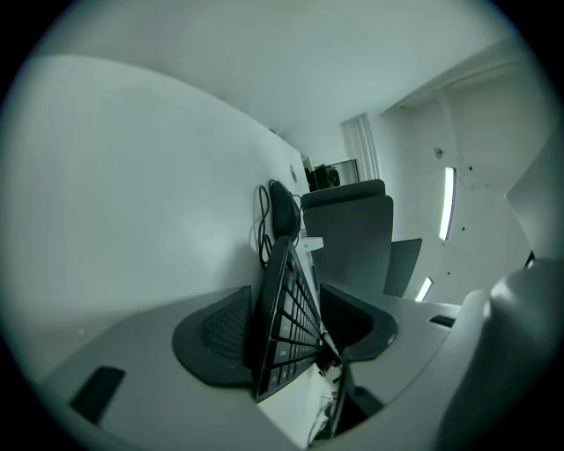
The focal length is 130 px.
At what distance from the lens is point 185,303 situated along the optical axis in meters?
0.063

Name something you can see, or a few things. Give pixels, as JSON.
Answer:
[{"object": "keyboard", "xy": [286, 308]}]

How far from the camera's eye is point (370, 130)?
2.021 m

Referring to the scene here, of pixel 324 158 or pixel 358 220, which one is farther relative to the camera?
pixel 324 158

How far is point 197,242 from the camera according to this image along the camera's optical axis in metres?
0.083

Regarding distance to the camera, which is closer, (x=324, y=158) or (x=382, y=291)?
(x=382, y=291)

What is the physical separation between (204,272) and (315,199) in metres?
0.323

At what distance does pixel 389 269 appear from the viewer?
497 millimetres

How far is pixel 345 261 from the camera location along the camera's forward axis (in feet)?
1.253

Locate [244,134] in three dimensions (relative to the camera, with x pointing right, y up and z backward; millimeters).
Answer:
(-58, 131, -177)

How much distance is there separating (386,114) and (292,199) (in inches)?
138.68

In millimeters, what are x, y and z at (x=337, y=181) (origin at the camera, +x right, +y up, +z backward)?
(1003, 719, -2282)

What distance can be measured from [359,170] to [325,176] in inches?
44.40

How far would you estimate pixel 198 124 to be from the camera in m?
0.094

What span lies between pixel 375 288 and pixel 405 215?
11.221ft

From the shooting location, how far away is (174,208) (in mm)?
71

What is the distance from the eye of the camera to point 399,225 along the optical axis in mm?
2683

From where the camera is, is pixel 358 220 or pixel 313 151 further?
pixel 313 151
